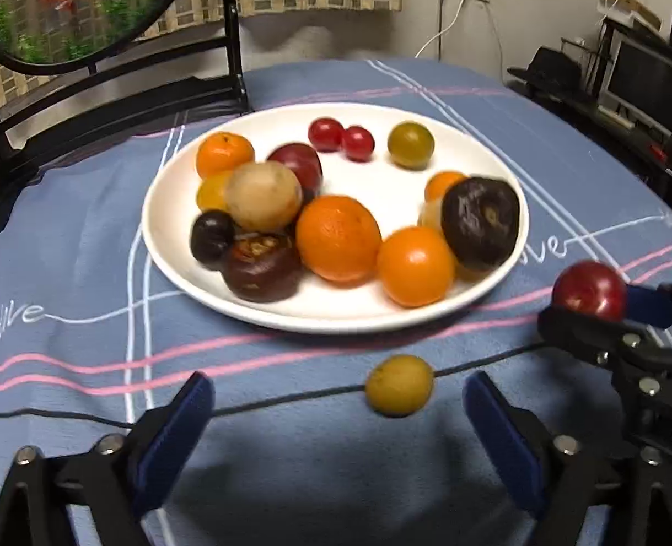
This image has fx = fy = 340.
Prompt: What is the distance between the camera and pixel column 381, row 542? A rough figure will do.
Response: ~0.10 m

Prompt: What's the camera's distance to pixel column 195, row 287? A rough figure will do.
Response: ~0.14 m

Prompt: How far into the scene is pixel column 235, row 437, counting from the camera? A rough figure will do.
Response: ~0.13 m

